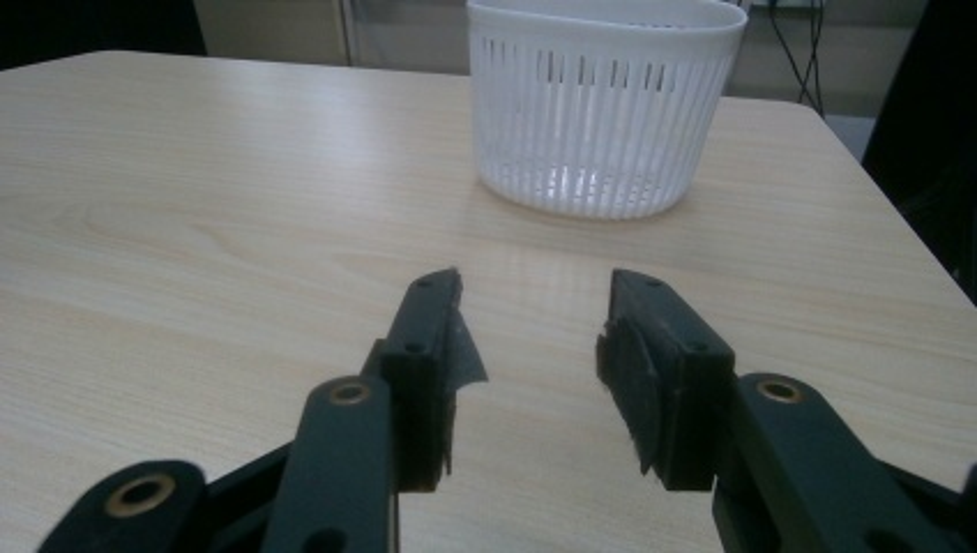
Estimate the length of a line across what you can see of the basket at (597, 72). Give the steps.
Physical size ≈ 11.7 cm
Opposite edges: (473, 109), (713, 109)
Size in pixels = 713 - 473 = 240 px
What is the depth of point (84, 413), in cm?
16.5
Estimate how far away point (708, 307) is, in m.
0.212
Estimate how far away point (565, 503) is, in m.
0.141
